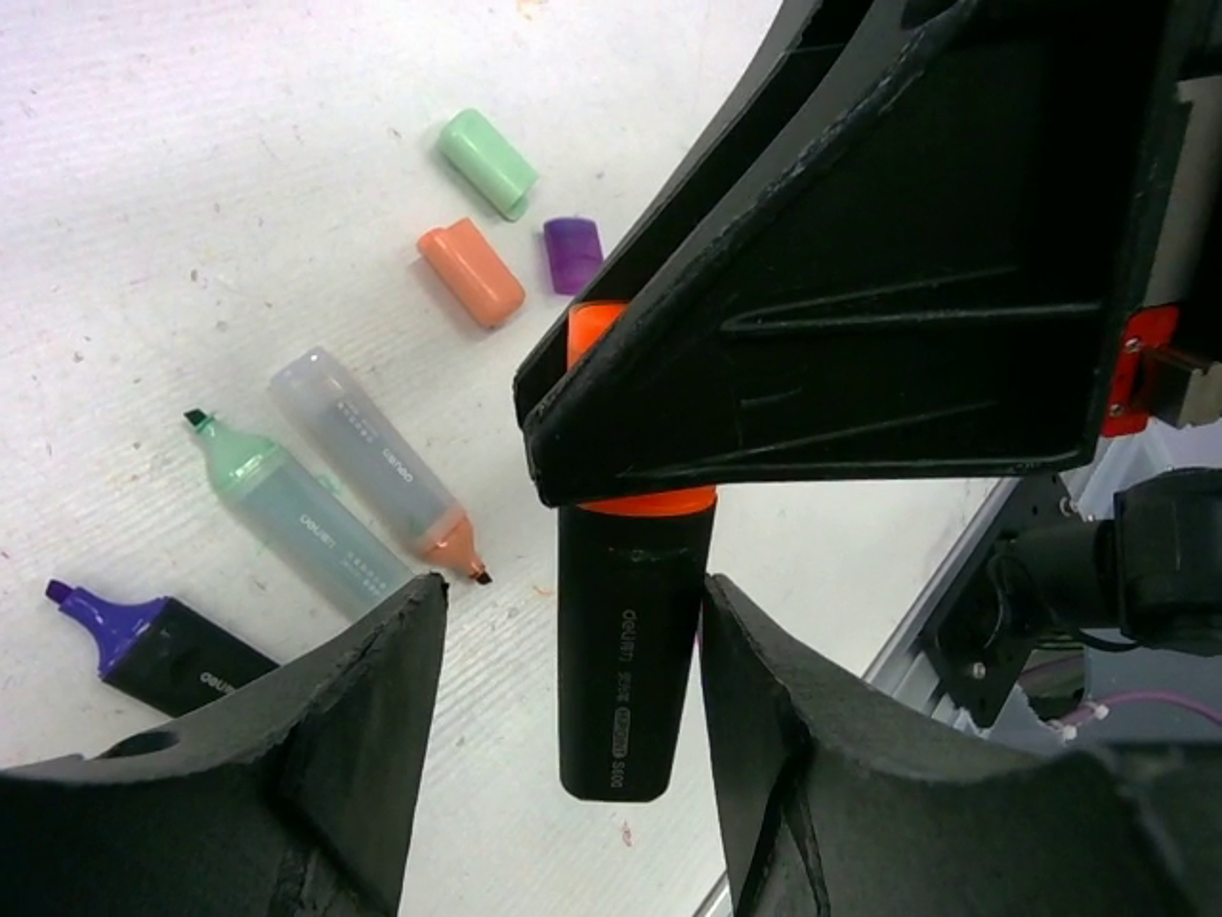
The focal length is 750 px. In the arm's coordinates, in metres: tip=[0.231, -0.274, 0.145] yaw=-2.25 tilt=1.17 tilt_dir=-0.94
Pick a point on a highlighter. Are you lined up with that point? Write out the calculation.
Highlighter: at (634, 553)
Where the gripper would land if it went straight down: (581, 587)
Error right in the image ≈ -0.005 m (as if seen from straight overhead; perspective puts the point's pixel right of the landing spot)
Error up in the image ≈ 0.003 m
Image right, in the arm's axes = (cos(yaw), sin(yaw)) = (cos(-2.25), sin(-2.25)) = (-0.628, -0.778)
Image up, in the arm's axes = (-sin(yaw), cos(yaw)) = (0.778, -0.628)
Move = error right × image right + error up × image up = -0.005 × (-0.628, -0.778) + 0.003 × (0.778, -0.628) = (0.005, 0.002) m
Goal = tip + move = (0.231, -0.274) + (0.005, 0.002) = (0.236, -0.272) m
Distance to move = √(0.005² + 0.002²) = 0.005 m
Lined up (within 0.02 m)? 0.005 < 0.02, so yes
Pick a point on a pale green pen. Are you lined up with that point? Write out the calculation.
Pale green pen: at (256, 476)
Where the gripper would land if it went straight down: (581, 587)
Error right in the image ≈ -0.050 m
Error up in the image ≈ 0.042 m
Image right, in the arm's axes = (cos(yaw), sin(yaw)) = (cos(-2.25), sin(-2.25)) = (-0.628, -0.778)
Image up, in the arm's axes = (-sin(yaw), cos(yaw)) = (0.778, -0.628)
Move = error right × image right + error up × image up = -0.050 × (-0.628, -0.778) + 0.042 × (0.778, -0.628) = (0.064, 0.013) m
Goal = tip + move = (0.231, -0.274) + (0.064, 0.013) = (0.295, -0.261) m
Distance to move = √(0.064² + 0.013²) = 0.065 m
Lined up (within 0.02 m)? 0.065 ≥ 0.02, so no
